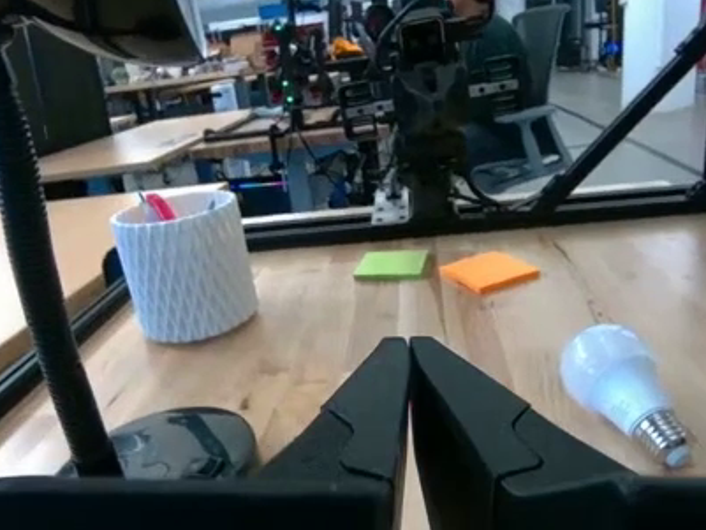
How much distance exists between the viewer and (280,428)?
40.0cm

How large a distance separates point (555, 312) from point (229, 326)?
299 mm

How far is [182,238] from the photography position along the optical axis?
1.630 feet

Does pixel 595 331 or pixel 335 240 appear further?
pixel 335 240

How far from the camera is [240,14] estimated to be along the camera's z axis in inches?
182.20

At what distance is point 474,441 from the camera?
0.219 ft

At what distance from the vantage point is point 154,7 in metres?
0.255

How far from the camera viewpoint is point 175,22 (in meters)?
0.262

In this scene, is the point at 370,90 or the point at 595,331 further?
the point at 370,90

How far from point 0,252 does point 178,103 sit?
3.372 m

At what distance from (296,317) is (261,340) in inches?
1.95

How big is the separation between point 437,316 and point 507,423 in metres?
0.465

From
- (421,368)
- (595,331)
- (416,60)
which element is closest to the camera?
(421,368)

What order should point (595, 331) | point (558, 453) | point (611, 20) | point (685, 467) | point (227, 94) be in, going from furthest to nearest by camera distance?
1. point (611, 20)
2. point (227, 94)
3. point (595, 331)
4. point (685, 467)
5. point (558, 453)

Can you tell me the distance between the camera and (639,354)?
343 mm

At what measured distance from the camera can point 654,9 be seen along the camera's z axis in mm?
4187

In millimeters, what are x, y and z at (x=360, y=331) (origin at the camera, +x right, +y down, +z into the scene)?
(7, 61, 520)

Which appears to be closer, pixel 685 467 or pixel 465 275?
pixel 685 467

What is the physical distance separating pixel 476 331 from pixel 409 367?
416mm

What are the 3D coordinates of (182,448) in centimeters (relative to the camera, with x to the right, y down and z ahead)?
(-10.1, 10.9, 33.9)

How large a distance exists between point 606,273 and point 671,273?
0.059 meters

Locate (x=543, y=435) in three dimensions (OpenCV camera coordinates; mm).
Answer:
(22, 20, 67)

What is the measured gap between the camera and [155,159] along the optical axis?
2021mm
